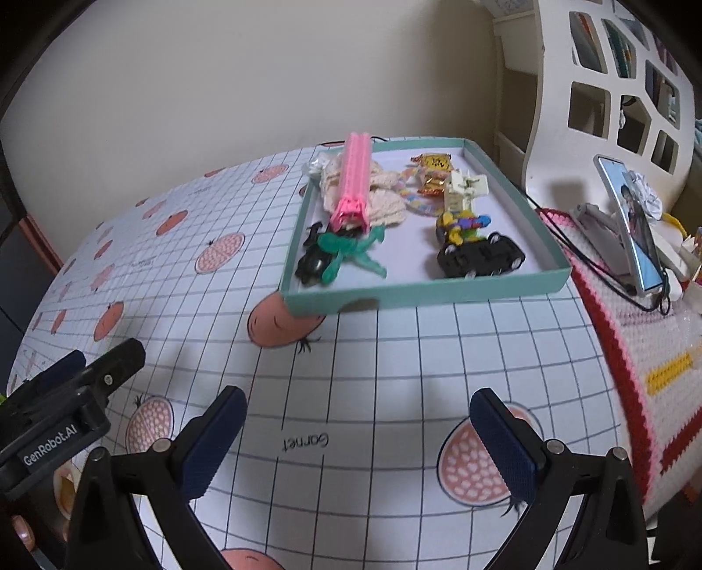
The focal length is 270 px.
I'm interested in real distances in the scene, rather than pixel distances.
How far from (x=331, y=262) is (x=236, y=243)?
15.7cm

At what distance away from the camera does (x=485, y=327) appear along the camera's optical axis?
0.587ft

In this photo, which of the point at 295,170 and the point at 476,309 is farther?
the point at 295,170

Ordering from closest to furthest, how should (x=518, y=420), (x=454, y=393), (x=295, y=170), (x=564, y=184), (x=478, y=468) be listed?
(x=518, y=420)
(x=478, y=468)
(x=454, y=393)
(x=564, y=184)
(x=295, y=170)

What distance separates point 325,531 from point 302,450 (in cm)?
5.4

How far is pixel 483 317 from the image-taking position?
0.185 meters

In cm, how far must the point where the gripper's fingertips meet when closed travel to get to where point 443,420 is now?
6.1

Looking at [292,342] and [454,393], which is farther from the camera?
[292,342]

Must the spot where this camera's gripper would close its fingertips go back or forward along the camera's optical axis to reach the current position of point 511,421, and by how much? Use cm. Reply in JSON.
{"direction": "back", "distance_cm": 5.4}

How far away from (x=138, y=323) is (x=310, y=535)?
283 millimetres

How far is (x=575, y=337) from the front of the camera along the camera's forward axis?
15.8 centimetres

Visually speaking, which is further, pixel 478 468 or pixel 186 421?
pixel 186 421

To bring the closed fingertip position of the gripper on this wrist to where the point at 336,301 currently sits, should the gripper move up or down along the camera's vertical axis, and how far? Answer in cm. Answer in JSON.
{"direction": "up", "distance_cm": 4.2}

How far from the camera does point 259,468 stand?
5.53 inches

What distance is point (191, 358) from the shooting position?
0.199 metres

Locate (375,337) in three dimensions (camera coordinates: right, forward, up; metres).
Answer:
(0.014, 0.188, -0.020)

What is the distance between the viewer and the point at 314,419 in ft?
0.518

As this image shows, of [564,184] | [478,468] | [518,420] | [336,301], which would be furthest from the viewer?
[564,184]

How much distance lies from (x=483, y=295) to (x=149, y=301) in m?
0.352

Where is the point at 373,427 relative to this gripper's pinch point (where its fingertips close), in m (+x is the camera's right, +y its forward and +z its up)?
(0.009, 0.021, -0.034)

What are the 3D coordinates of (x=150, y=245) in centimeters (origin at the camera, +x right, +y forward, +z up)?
(-34.5, 35.0, 10.7)

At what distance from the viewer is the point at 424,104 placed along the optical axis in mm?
435

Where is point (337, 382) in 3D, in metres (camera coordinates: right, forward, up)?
(-0.012, 0.172, -0.048)

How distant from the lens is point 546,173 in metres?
0.258

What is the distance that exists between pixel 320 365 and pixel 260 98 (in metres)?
0.594

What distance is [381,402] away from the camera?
0.522 ft

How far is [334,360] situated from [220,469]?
113 millimetres
